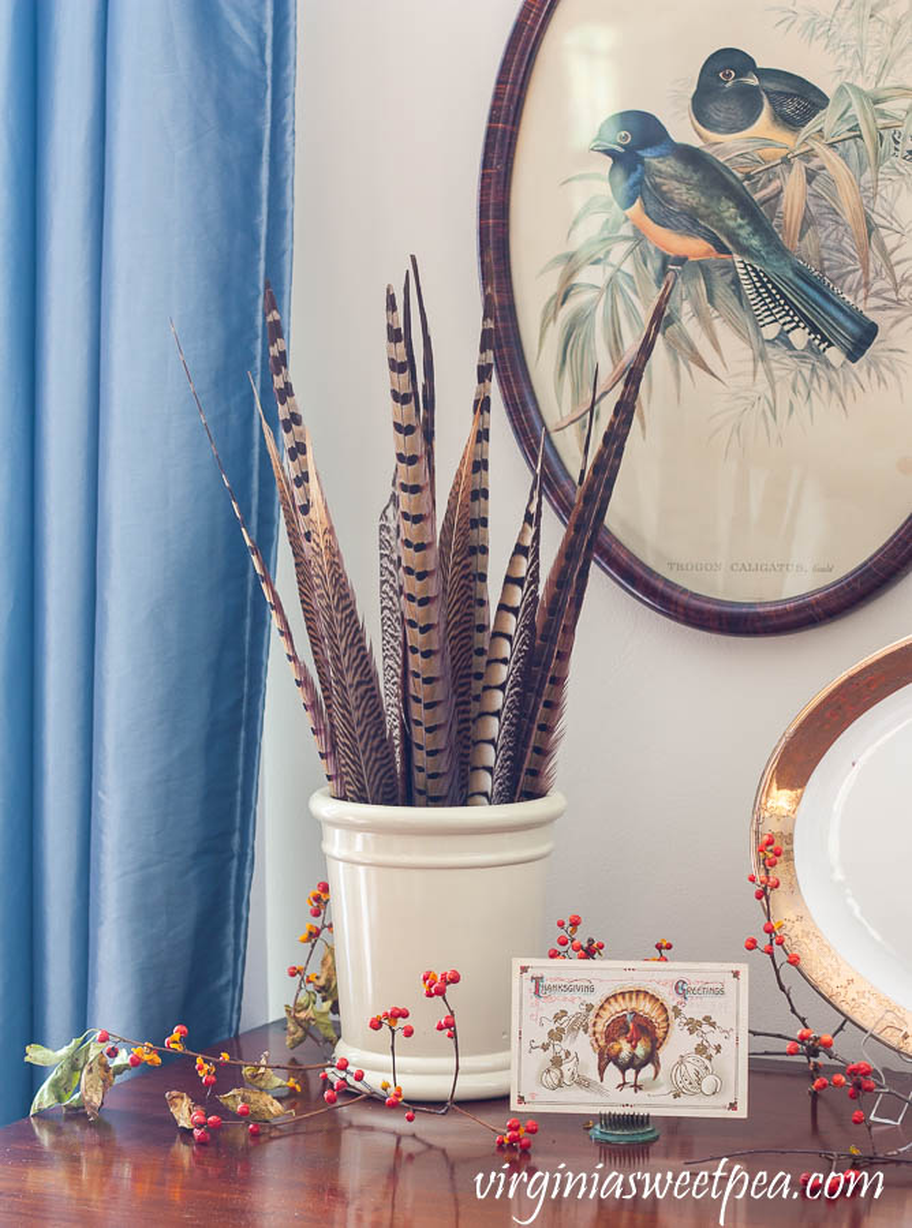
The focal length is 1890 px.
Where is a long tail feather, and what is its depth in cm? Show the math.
Position in the image: (575, 573)
Endpoints: (518, 794), (673, 266)
Size in pixels = √((673 - 518)² + (794 - 266)²) = 550 px
Actual size ≈ 35.0 cm
Depth = focal length · actual size / size in pixels = 1890 · 35.0 / 550 = 120.3 cm
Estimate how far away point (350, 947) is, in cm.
120.2
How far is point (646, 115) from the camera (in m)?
1.375
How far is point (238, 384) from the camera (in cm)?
137.8
